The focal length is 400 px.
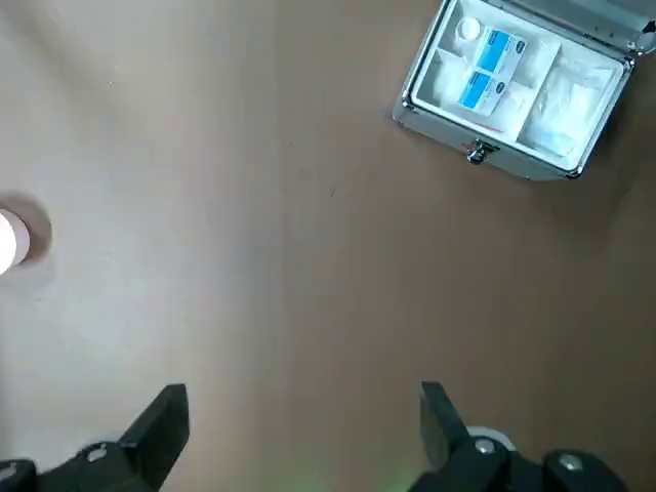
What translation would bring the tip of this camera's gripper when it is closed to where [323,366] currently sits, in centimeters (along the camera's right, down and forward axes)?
(-0.1, 14.5, 51.1)

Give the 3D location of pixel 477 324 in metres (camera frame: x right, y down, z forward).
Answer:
(0.242, 0.126, 0.649)

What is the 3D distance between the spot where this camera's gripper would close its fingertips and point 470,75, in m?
0.479

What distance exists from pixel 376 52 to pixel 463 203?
26.8 cm

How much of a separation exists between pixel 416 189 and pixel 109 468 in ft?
1.920

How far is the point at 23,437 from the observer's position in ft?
2.291

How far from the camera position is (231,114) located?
62.0cm

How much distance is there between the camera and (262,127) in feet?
2.036

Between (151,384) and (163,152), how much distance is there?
1.294 feet

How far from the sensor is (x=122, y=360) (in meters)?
0.676

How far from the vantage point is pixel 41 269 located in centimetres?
66.0

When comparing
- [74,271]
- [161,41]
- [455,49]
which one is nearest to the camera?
[455,49]

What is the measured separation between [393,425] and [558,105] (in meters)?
0.551

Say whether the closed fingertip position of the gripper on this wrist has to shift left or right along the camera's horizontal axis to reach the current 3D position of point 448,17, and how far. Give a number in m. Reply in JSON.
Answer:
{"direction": "right", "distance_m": 0.157}

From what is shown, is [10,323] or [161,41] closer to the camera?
[161,41]

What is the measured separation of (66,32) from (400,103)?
52.9cm

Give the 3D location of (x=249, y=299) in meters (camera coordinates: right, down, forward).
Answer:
(-0.132, 0.086, 0.656)

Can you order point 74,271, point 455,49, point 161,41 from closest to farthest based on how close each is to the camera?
1. point 455,49
2. point 161,41
3. point 74,271

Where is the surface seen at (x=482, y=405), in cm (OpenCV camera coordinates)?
(25.8, 26.6, 66.6)

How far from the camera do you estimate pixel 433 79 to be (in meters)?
0.521

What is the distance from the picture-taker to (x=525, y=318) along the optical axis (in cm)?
64.5

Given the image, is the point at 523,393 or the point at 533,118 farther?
the point at 523,393

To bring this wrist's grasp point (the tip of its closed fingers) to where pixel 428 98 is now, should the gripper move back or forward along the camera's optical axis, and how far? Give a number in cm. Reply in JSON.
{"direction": "forward", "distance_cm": 37.0}

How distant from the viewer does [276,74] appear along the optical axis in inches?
24.00

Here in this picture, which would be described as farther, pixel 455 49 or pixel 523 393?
pixel 523 393

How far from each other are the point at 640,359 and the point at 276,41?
2.545 feet

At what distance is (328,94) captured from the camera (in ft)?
2.005
